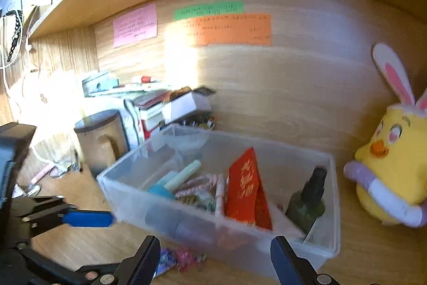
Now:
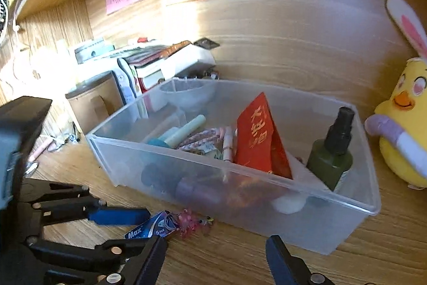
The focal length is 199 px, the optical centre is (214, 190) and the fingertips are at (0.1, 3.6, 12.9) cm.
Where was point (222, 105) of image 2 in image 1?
[216, 150]
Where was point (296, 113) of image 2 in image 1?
[280, 165]
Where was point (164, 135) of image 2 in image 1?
[163, 179]
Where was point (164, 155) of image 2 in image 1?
[166, 203]
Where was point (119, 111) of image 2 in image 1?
[125, 157]
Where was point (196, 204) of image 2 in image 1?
[192, 243]
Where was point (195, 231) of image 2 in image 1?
[191, 266]
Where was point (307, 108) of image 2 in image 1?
[290, 160]
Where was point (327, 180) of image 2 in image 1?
[302, 225]
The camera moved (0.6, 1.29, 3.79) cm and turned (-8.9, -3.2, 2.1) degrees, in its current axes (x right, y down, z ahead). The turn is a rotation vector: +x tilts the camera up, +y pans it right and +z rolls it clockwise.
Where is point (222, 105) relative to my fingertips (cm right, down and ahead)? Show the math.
In image 1: (216, 150)
Lens distortion: too large to triangulate
Depth: about 25.8 cm
Right of the camera: about 1.1 cm
Down from the camera: about -11.7 cm
From the fingertips = (right, down, depth) - fingertips = (1.1, -11.7, 25.8) - (0.1, 3.6, 12.9) = (1.0, -15.3, 12.9) cm
Between the fingers? no
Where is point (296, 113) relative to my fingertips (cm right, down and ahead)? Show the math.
In image 1: (280, 165)
Lens distortion: too large to triangulate
Depth: about 21.7 cm
Right of the camera: about 10.1 cm
Down from the camera: about -9.5 cm
From the fingertips = (right, down, depth) - fingertips = (10.1, -9.5, 21.7) - (0.1, 3.6, 12.9) = (10.0, -13.1, 8.8) cm
Between the fingers? no
